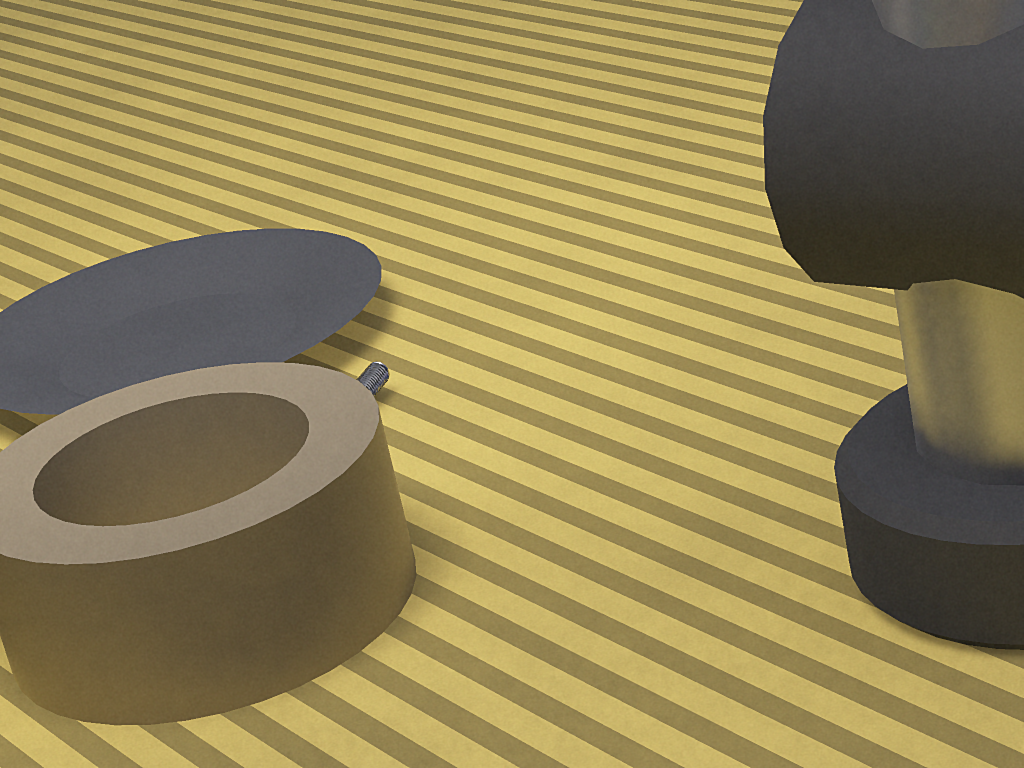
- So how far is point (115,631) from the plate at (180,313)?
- 276 millimetres
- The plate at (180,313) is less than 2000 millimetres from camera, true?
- yes
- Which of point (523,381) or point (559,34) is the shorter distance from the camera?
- point (523,381)
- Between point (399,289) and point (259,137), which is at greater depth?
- point (259,137)
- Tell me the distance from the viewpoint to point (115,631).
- 624 millimetres
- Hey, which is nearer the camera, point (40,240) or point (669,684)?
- point (669,684)
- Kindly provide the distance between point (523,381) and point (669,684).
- 197 millimetres
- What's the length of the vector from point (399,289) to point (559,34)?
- 283 millimetres
